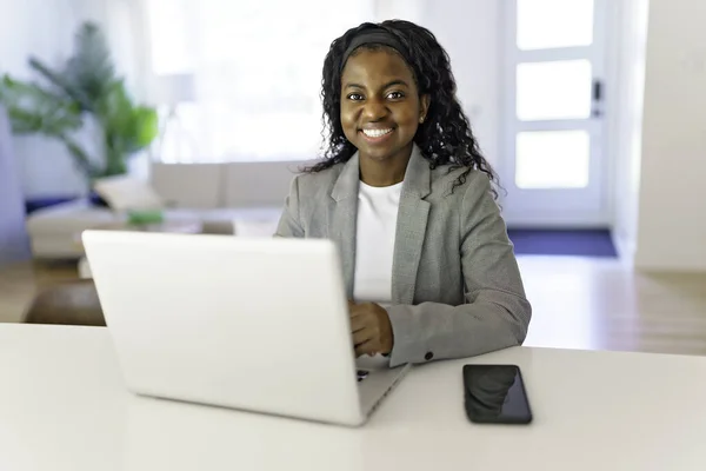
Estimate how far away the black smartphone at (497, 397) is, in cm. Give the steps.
Edge pixels: (464, 394), (527, 394)
Real span across the line of sight ≈ 8.4 cm
Apparent span = 527 - 464 = 63 px
Focal length ≈ 700 px
Distance from the camera = focal length * real span / apparent span = 700 * 8.4 / 63 = 93.3 cm
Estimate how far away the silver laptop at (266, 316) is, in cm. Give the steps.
Edge pixels: (116, 351), (409, 365)
Real span across the line of sight ≈ 35.4 cm
Apparent span = sqrt((409 - 116)^2 + (365 - 351)^2) = 293 px
Distance from the camera = focal length * real span / apparent span = 700 * 35.4 / 293 = 84.6 cm
